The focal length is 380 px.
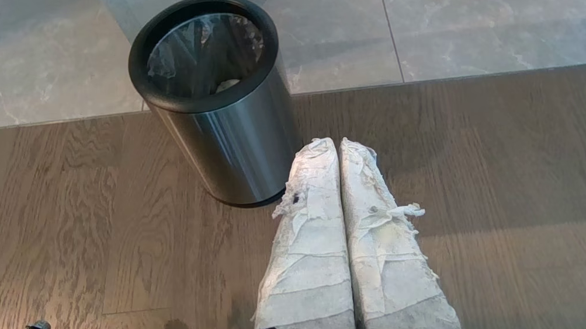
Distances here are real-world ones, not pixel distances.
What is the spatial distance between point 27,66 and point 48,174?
1.180 ft

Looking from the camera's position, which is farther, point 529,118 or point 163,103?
point 529,118

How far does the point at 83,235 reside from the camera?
0.79m

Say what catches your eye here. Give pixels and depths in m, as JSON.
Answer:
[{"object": "trash bag", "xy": [202, 50], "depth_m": 0.646}, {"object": "steel bin", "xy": [226, 131], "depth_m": 0.547}]

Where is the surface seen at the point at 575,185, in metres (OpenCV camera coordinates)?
(0.579, 0.043, 0.749)

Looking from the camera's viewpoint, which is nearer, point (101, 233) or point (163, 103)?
point (163, 103)

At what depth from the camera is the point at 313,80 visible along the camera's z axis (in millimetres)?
925

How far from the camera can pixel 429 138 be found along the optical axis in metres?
0.82

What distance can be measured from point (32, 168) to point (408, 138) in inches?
33.45

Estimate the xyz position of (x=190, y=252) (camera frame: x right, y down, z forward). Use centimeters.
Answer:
(-20.2, 17.6, 75.1)

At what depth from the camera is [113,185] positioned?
0.83 m

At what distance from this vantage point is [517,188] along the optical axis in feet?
2.48

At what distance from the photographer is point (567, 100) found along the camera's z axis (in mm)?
847

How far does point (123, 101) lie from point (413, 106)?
69.8 centimetres

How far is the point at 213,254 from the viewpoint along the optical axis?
2.446 ft

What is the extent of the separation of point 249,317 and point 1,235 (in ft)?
1.83

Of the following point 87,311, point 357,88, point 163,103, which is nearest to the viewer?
point 163,103

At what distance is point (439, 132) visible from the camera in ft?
2.73
